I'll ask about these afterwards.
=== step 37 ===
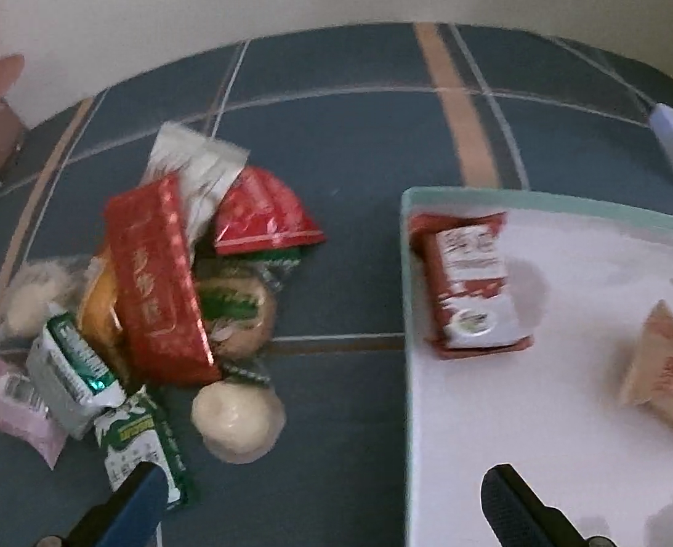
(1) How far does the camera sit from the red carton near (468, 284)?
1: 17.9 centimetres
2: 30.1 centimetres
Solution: 1: 17.9 centimetres
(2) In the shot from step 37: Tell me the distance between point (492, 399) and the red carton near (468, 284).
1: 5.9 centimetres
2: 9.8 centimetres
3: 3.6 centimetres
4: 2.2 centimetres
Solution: 1: 5.9 centimetres
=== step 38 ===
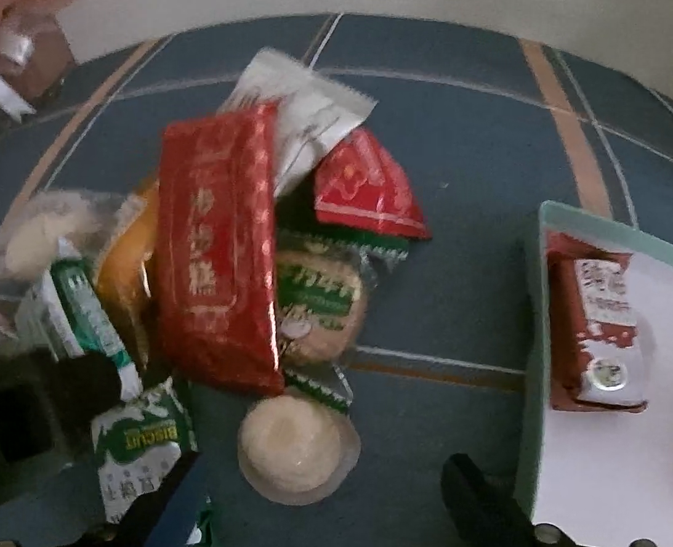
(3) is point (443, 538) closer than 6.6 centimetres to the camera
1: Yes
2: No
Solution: 2: No
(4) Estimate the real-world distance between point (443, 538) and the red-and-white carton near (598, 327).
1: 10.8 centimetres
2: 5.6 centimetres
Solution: 1: 10.8 centimetres
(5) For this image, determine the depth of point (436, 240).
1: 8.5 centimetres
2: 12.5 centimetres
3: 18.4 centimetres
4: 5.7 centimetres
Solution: 3: 18.4 centimetres
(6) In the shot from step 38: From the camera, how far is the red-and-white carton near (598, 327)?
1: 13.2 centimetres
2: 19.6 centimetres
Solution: 1: 13.2 centimetres
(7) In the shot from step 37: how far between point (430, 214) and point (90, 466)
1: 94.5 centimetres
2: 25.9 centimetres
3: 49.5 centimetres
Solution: 2: 25.9 centimetres
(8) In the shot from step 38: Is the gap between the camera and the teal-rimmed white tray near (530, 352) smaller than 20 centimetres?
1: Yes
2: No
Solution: 1: Yes
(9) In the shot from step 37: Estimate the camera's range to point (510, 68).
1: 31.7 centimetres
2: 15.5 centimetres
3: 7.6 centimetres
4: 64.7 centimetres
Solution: 1: 31.7 centimetres
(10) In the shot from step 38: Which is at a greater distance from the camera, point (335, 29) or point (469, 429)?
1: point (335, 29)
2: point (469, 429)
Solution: 1: point (335, 29)
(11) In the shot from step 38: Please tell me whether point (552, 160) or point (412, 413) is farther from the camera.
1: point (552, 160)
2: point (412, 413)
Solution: 1: point (552, 160)
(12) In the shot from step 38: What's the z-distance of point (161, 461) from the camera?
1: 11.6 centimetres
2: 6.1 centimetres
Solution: 1: 11.6 centimetres
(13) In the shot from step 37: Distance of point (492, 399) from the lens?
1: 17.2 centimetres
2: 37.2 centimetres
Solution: 1: 17.2 centimetres
